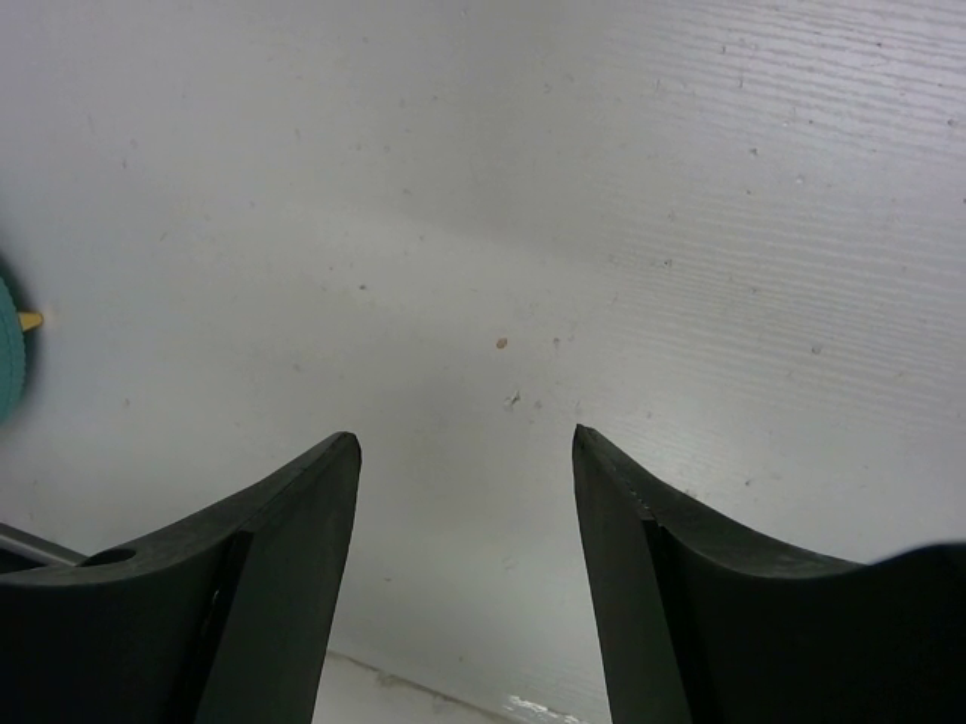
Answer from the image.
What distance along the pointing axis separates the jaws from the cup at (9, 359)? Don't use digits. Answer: Five inches.
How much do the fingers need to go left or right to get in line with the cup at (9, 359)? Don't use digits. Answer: Ten inches left.
